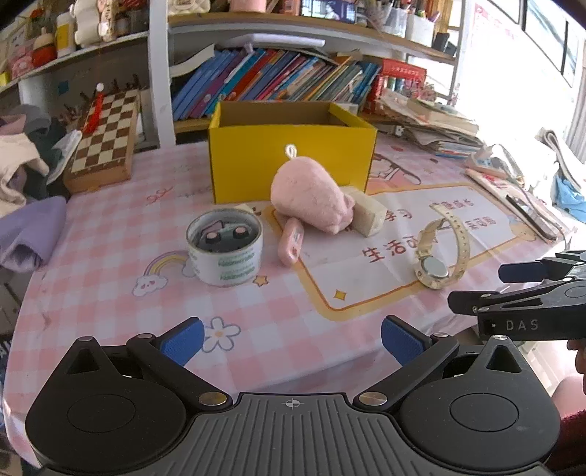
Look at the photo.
Camera distance of the surface at column 71, row 182? I need it in cm. Answer: 38.7
What's the depth of the surface at column 390, row 80 in this frame? I need it in cm. Answer: 79.7
dist the surface at column 71, row 182 to the surface at column 408, row 289? I need it in cm. Answer: 59.5
Estimate how far from the lens the surface at column 70, row 159 is. I need it in cm. Answer: 38.9
Which has the larger depth value, the surface at column 184, row 176 or the surface at column 408, row 289? Answer: surface at column 184, row 176
